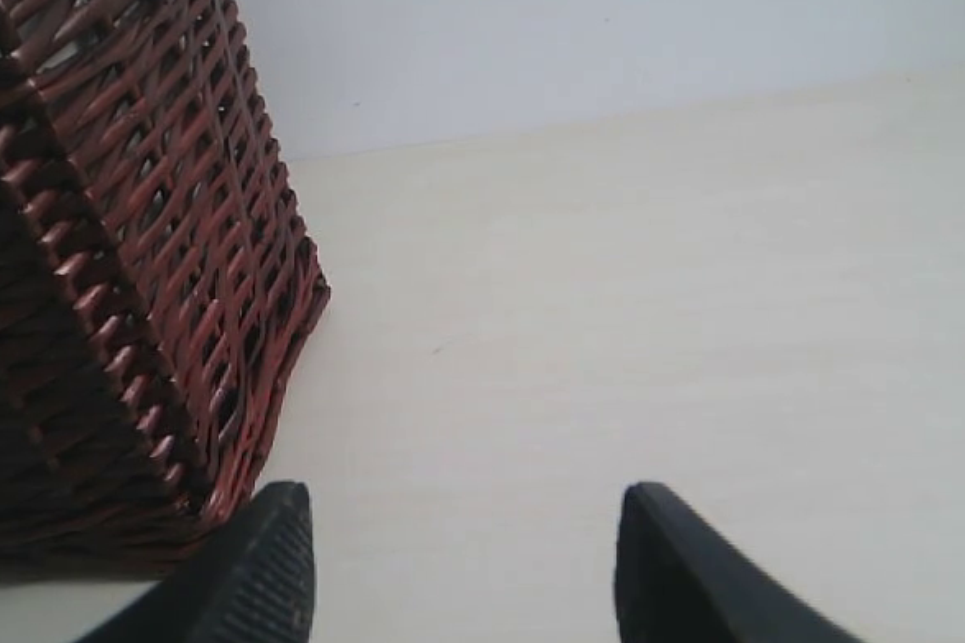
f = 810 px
How far apart are the fingertips and the basket at x=133, y=293? Roughly is fine.
Close to 221 mm.
